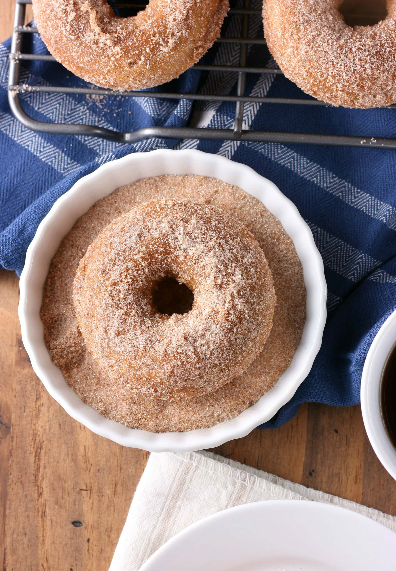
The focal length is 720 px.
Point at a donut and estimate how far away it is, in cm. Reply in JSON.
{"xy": [184, 334], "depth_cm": 27.7}
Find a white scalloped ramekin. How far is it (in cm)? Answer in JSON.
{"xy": [107, 186], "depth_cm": 30.5}
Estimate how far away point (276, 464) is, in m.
0.321
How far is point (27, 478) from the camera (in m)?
0.324
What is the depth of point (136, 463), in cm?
32.2
